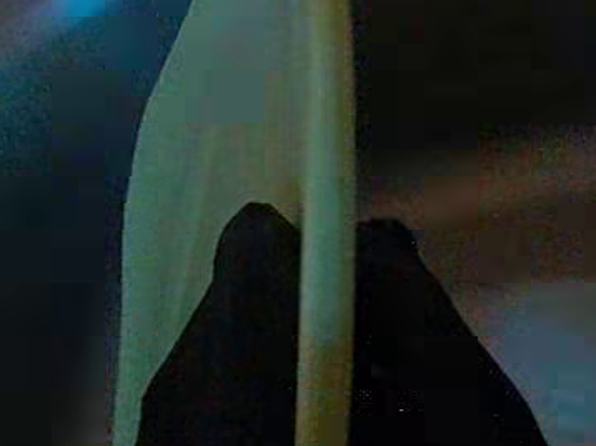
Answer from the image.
Work out how far pixel (x=155, y=240) is from the camera's viewpoint. (Unit: meters) Digits only.
0.202

If I'm looking through this camera, how far away is pixel (x=263, y=240)? (Unit: meters) Digits only.
0.079

Give me the depth of pixel (x=72, y=72). (Unit: meters) Digits only.
0.293

how far pixel (x=228, y=277) from pixel (x=263, y=240)
(Unit: meters) Digits only.
0.008

